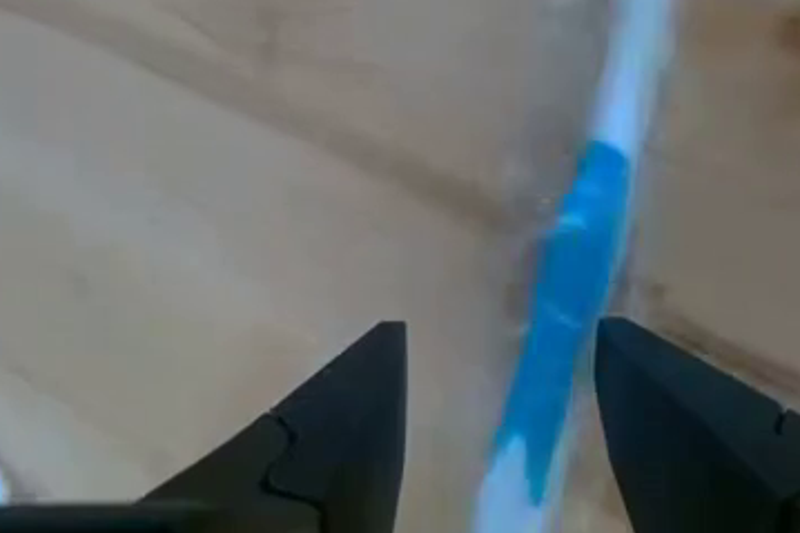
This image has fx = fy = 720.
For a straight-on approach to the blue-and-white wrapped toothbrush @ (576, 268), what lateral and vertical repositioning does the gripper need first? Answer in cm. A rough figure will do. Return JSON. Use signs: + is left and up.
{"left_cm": -1, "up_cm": 1}
